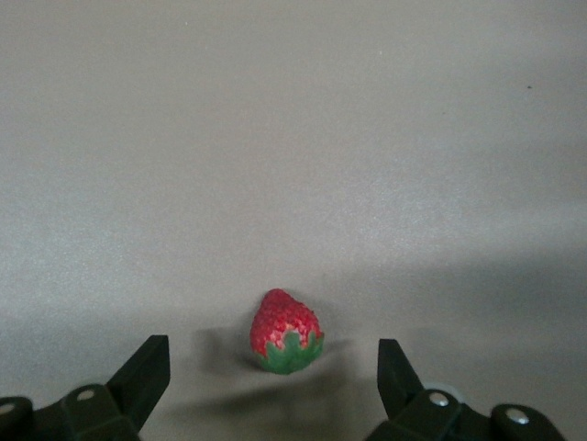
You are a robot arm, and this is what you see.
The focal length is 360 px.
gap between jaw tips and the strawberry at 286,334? It's 2.7 cm.
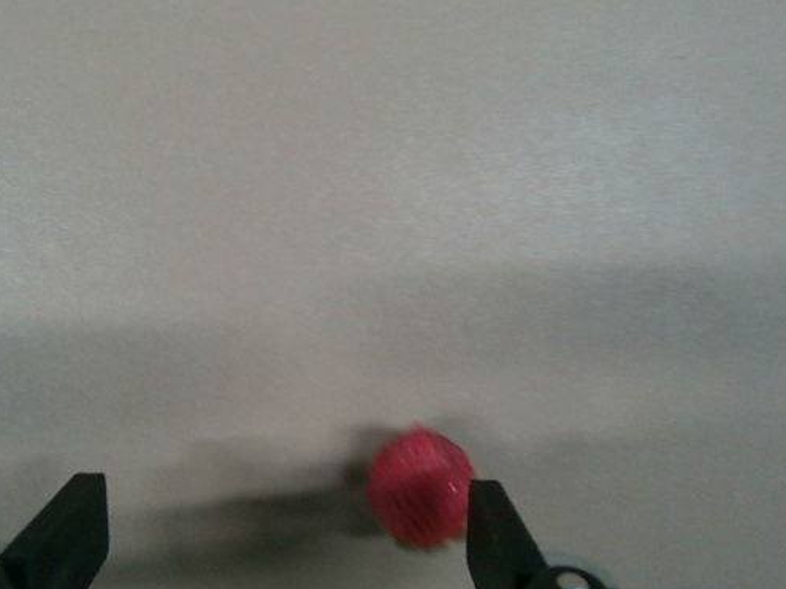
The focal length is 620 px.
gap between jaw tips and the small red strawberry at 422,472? It's 3.8 cm.
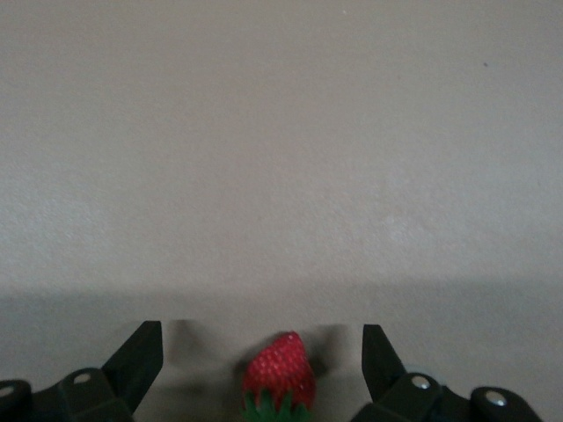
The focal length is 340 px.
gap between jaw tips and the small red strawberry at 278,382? It's 3.1 cm.
